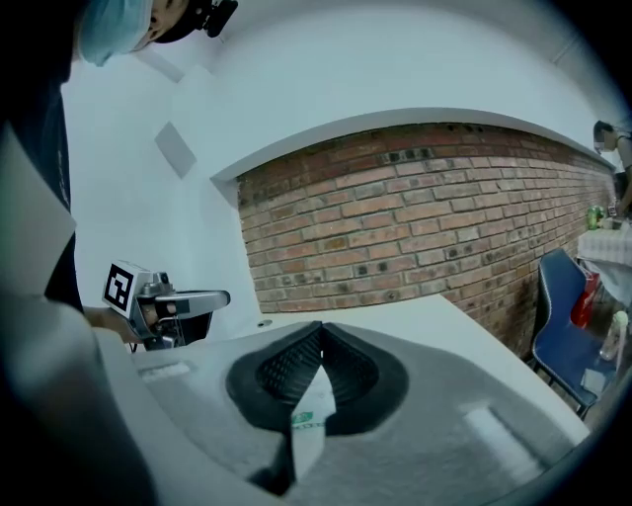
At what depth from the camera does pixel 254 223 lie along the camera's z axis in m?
0.671

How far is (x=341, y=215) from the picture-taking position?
0.576 metres

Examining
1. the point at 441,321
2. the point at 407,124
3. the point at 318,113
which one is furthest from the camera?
the point at 407,124

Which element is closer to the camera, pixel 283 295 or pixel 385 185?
pixel 385 185

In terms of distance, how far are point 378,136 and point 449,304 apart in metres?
0.699

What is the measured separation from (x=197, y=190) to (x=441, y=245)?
3.354 feet

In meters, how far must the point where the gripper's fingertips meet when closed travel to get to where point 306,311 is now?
0.581

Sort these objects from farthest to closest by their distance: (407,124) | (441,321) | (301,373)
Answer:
1. (407,124)
2. (441,321)
3. (301,373)

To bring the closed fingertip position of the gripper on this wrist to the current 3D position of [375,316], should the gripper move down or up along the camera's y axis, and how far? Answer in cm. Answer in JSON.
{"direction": "down", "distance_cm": 17.9}

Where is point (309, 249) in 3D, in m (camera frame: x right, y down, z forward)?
(-0.041, -0.008, 0.615)

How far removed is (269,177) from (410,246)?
676 mm

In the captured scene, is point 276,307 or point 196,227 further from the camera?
point 276,307

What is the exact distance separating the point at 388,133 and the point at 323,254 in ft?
1.904

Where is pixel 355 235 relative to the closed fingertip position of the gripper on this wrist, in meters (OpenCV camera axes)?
(0.144, -0.114, 0.462)

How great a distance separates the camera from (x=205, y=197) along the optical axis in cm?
52.8

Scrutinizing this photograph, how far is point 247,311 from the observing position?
0.634 metres

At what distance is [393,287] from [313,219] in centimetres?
41.9

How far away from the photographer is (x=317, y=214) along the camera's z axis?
597mm

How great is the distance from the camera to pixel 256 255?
0.681 metres

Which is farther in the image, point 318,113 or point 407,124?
point 407,124

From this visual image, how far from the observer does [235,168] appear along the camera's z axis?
0.542m

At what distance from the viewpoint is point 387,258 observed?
54.6 cm

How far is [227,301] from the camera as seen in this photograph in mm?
203

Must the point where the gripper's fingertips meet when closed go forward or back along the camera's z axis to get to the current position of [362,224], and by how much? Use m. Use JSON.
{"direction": "forward", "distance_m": 0.452}

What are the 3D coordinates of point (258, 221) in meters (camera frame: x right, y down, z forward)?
(-0.287, -0.139, 0.665)

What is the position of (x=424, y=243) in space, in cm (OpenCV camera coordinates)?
(40.2, -3.0, 50.7)

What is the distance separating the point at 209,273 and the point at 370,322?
629 mm
